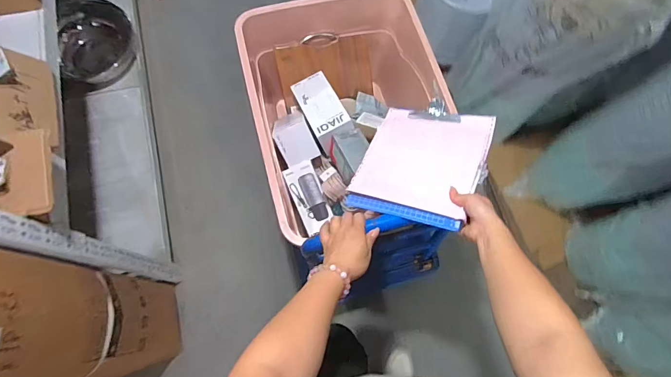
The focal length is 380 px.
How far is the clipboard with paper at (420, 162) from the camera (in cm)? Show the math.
Opposite edges: (366, 150), (483, 176)
Actual size: about 24.3 cm
Apparent size = sqrt((483 - 366)^2 + (176 - 150)^2) = 120 px
Depth = focal length * actual size / apparent size = 380 * 24.3 / 120 = 77.0 cm
